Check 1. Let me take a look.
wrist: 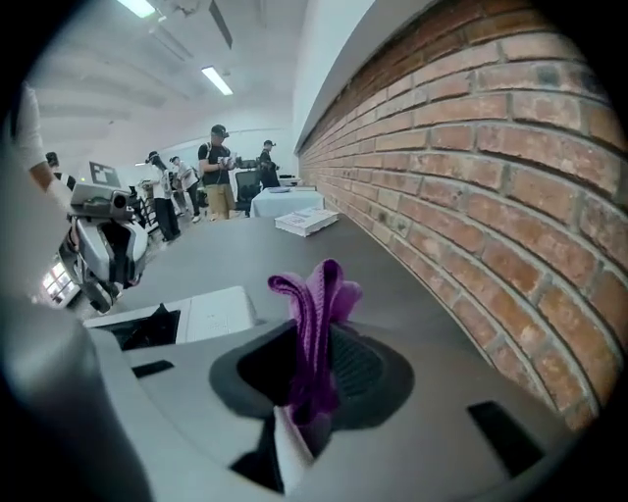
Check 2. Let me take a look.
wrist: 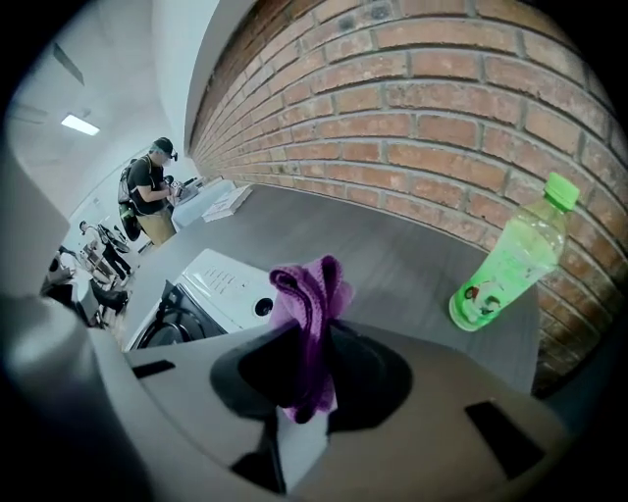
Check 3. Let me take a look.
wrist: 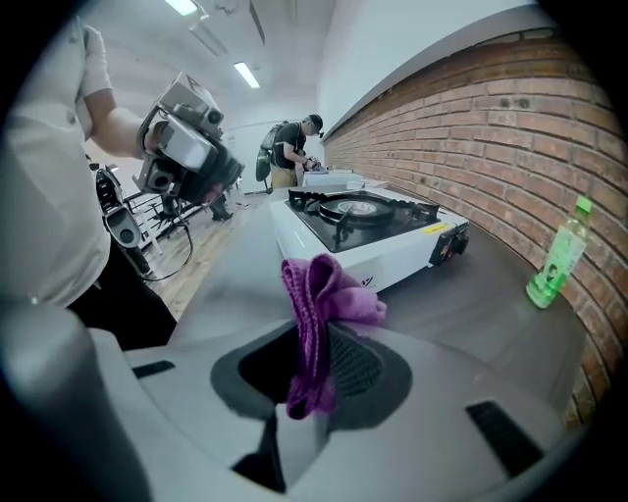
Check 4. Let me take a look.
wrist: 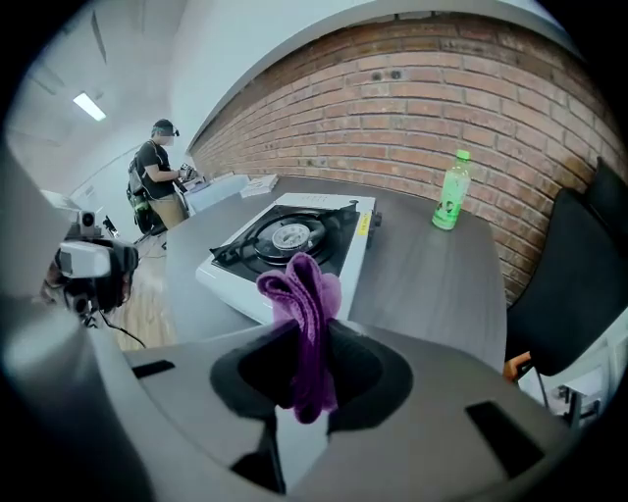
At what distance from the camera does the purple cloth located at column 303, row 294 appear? 100 millimetres
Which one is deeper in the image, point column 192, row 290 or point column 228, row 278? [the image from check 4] point column 192, row 290
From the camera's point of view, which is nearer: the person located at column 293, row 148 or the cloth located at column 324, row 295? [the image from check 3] the cloth
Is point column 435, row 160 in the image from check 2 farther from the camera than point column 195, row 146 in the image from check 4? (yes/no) no
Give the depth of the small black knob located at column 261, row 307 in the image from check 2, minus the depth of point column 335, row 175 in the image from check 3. -1319 millimetres
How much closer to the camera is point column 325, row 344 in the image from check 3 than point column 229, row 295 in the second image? 83 millimetres
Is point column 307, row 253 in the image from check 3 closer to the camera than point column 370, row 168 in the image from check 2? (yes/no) yes
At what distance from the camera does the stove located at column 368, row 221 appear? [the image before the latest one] 193 millimetres
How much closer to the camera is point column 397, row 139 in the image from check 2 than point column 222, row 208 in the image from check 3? 2420 millimetres
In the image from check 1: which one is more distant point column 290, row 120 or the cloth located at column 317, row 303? point column 290, row 120
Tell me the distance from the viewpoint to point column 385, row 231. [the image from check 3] 170 millimetres
